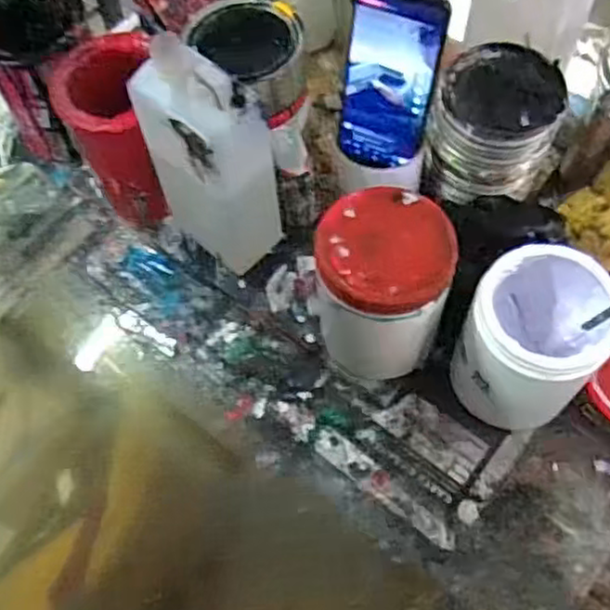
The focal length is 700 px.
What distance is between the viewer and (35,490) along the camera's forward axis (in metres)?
1.440

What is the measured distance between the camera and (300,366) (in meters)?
0.637

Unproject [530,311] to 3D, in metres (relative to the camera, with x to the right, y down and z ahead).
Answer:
(0.181, 0.005, 0.571)

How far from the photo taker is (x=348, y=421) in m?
0.614

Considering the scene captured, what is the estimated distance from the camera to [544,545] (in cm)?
56.5

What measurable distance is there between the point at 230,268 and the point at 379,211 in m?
0.193

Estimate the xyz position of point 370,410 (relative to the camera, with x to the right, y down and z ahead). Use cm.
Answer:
(5.7, 9.2, 61.7)

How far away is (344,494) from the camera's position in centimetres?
58.7

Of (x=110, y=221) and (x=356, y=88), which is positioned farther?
(x=110, y=221)

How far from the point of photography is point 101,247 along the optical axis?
2.325 feet

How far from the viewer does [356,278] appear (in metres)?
0.494

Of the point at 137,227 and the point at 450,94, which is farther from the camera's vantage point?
the point at 137,227

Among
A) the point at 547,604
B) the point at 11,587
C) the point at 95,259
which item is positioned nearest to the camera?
the point at 547,604

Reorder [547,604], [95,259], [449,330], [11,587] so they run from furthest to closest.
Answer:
1. [11,587]
2. [95,259]
3. [449,330]
4. [547,604]

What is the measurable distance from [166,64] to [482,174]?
28.3cm

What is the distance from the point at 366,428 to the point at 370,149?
24.7 centimetres

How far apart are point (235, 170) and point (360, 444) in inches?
9.96

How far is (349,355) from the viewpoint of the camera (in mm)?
636

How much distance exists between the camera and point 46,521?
55.77 inches

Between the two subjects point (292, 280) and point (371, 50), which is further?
point (292, 280)

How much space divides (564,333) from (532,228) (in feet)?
0.292

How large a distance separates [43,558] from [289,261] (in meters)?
1.017

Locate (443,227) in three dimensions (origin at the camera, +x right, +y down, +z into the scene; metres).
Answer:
(0.100, -0.057, 0.511)
